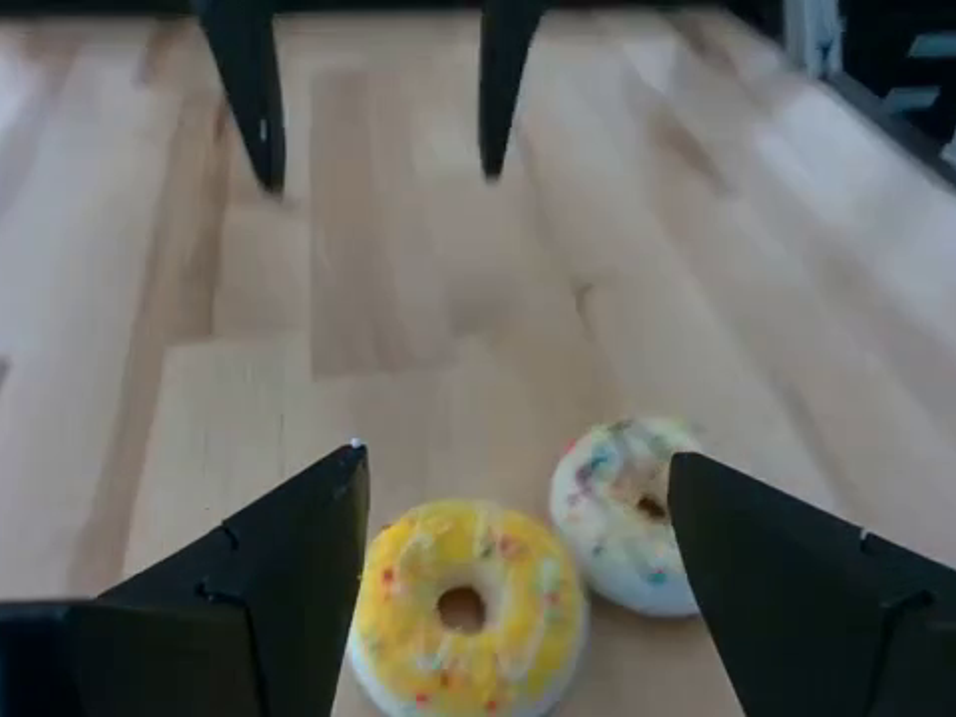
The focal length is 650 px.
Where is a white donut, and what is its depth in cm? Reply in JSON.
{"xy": [608, 504], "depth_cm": 14.3}
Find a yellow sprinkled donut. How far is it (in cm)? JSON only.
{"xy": [435, 668], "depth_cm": 11.8}
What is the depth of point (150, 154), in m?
0.275
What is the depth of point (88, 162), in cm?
26.7
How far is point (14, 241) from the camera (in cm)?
22.9
